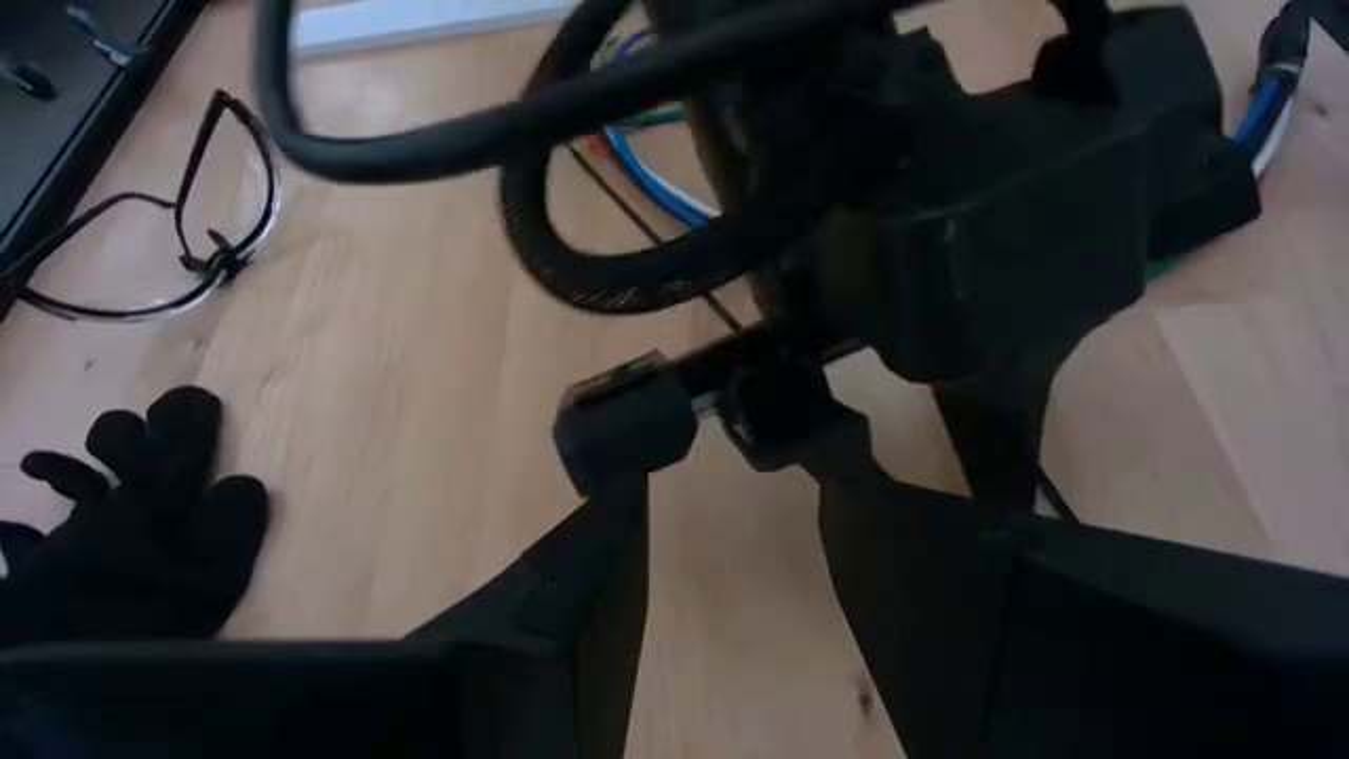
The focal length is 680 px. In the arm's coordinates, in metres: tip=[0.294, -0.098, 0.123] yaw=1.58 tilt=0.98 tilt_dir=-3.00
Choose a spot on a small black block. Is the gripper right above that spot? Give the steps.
Small black block: at (624, 422)
Where the gripper would land: (790, 677)
Error right in the image ≈ -0.029 m
Error up in the image ≈ 0.036 m
Image right, in the arm's axes = (cos(yaw), sin(yaw)) = (cos(1.58), sin(1.58)) = (-0.009, 1.000)
Image up, in the arm's axes = (-sin(yaw), cos(yaw)) = (-1.000, -0.009)
Move = error right · image right + error up · image up = -0.029 · (-0.009, 1.000) + 0.036 · (-1.000, -0.009) = (-0.036, -0.029) m
Goal = tip + move = (0.294, -0.098) + (-0.036, -0.029) = (0.258, -0.127) m
Distance to move = √((-0.036)² + (-0.029)²) = 0.046 m
Lined up (within 0.02 m)? 0.046 ≥ 0.02, so no
